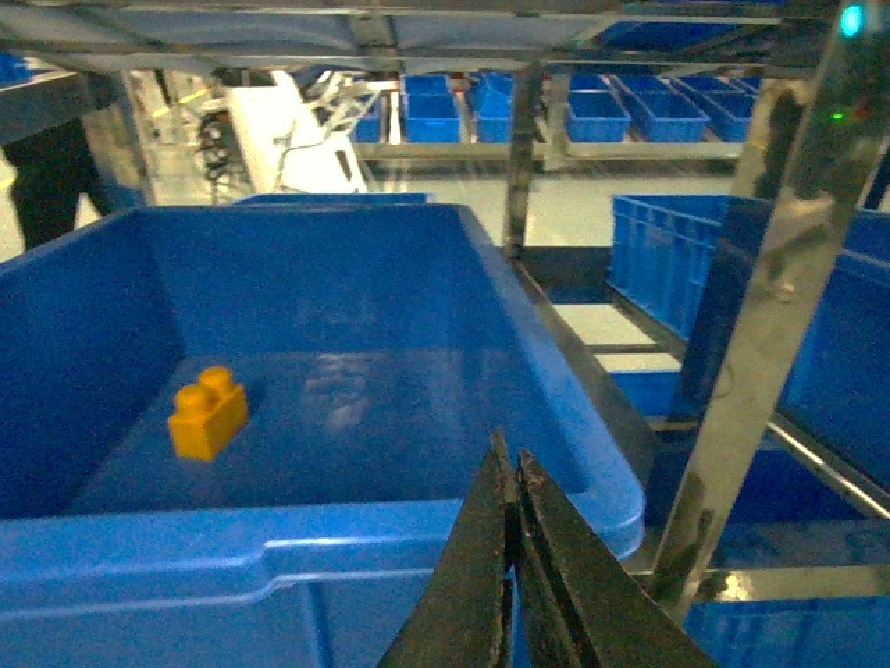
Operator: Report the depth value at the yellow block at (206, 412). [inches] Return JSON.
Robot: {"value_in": 18.1}
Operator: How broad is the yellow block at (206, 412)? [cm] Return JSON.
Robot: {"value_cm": 7.3}
